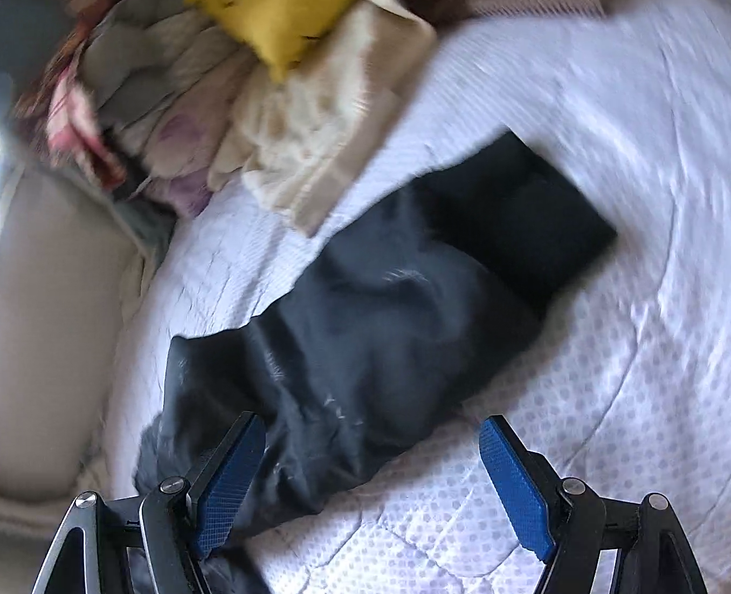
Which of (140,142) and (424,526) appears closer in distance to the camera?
(424,526)

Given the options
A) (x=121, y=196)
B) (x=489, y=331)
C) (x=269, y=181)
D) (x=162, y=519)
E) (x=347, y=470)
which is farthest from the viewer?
(x=121, y=196)

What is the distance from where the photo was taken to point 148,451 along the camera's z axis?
332mm

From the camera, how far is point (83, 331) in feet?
2.43

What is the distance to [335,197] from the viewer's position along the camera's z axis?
0.27 meters

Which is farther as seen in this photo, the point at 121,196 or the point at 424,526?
the point at 121,196

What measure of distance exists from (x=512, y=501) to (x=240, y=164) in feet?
1.79

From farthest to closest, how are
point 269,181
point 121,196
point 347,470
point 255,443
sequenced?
point 121,196
point 269,181
point 347,470
point 255,443

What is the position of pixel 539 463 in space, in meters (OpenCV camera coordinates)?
(0.046, 0.042, 0.071)

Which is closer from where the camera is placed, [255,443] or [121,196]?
[255,443]

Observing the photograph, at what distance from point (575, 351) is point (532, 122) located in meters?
0.14

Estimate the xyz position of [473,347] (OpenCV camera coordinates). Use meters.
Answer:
(0.043, 0.019, 0.127)

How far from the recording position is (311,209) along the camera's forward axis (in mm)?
289

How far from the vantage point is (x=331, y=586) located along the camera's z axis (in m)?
0.15

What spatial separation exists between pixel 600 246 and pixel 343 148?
0.22m

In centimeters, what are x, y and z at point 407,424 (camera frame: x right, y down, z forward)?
(1.9, 5.7, 14.0)

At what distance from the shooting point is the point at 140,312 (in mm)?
686

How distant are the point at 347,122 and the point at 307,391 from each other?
235mm

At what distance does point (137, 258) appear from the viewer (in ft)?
2.50

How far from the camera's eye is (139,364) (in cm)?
57.0

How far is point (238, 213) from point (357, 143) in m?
0.22

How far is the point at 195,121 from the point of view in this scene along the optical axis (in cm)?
43.7

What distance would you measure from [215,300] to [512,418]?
34.5cm
